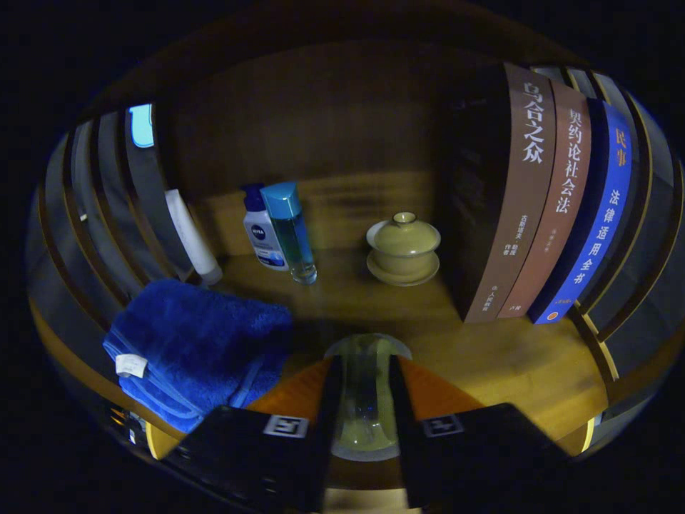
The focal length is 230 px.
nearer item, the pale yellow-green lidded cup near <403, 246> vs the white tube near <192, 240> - the pale yellow-green lidded cup
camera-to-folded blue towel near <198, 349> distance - 15 cm
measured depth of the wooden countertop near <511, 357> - 16 cm
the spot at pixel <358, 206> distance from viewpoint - 31 cm
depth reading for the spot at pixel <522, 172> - 11 cm
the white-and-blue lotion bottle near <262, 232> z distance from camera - 28 cm
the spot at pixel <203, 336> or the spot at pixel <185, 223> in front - the spot at pixel <203, 336>
